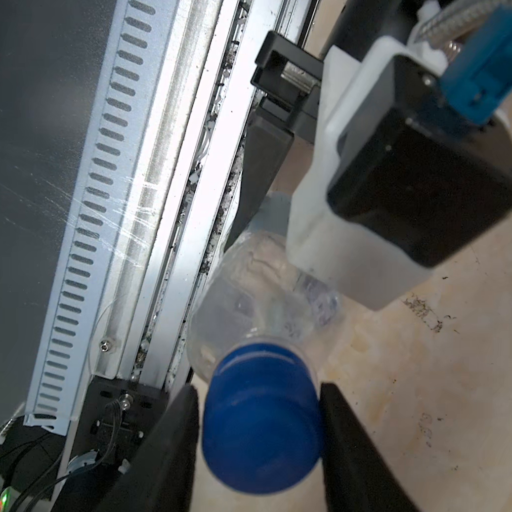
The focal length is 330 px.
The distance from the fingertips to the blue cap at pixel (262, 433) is 1.6 cm.
